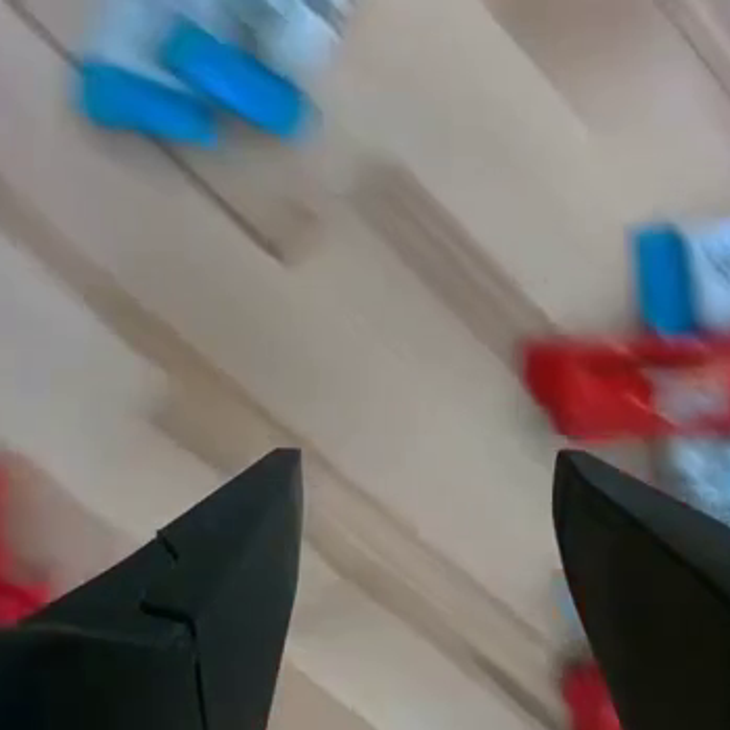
Question: how much left or right till im lined up with the red candy bar at (651, 388)
A. right: 6.6 cm
B. left: 6.6 cm
Answer: A

Question: How far forward is the red candy bar at (651, 388), measured from the fingertips along where the gripper points?
A. 5.3 cm
B. 12.8 cm
C. 3.4 cm
D. 8.3 cm
Answer: D

